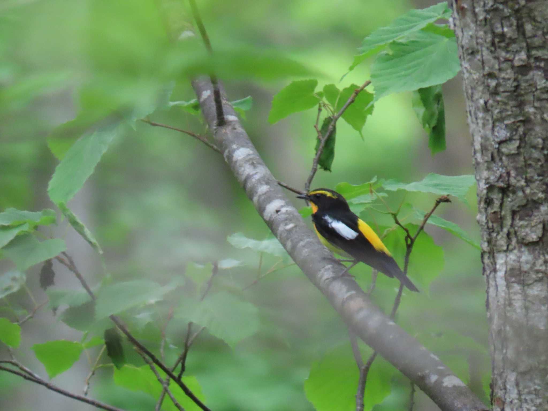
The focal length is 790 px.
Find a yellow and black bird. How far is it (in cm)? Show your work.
Position in the image: (350, 234)
Edge pixels: (307, 194), (417, 290)
Apparent size = sqrt((417 - 307)^2 + (290 - 194)^2) = 146 px
Real size ≈ 13.8 cm
Depth = focal length * real size / apparent size = 790 * 13.8 / 146 = 74.7 cm
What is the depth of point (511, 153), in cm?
42.9
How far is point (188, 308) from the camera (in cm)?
47.3
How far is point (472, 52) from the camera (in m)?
0.436
